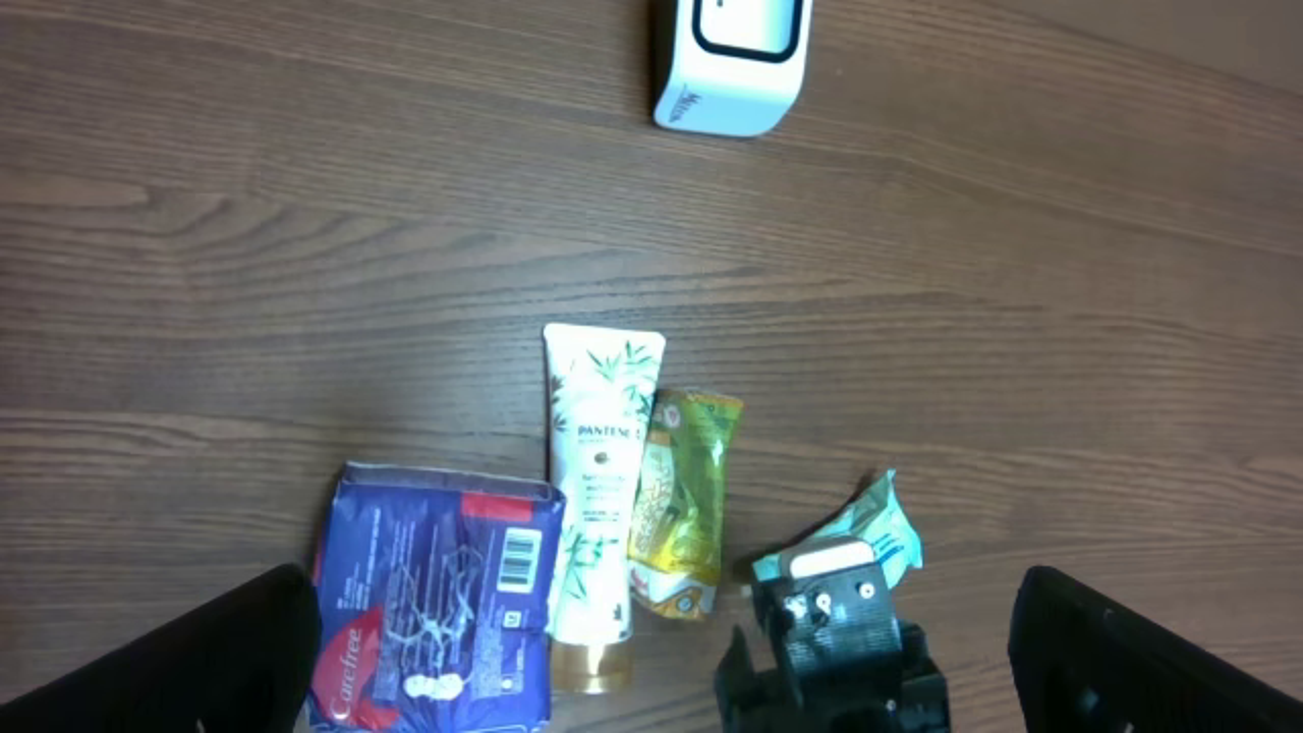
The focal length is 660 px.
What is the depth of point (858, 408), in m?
0.489
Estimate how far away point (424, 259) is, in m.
0.403
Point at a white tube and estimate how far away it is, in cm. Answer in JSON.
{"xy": [603, 359], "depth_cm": 41.4}
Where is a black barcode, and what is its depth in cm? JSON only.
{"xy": [522, 542], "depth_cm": 35.3}
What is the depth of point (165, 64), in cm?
36.8
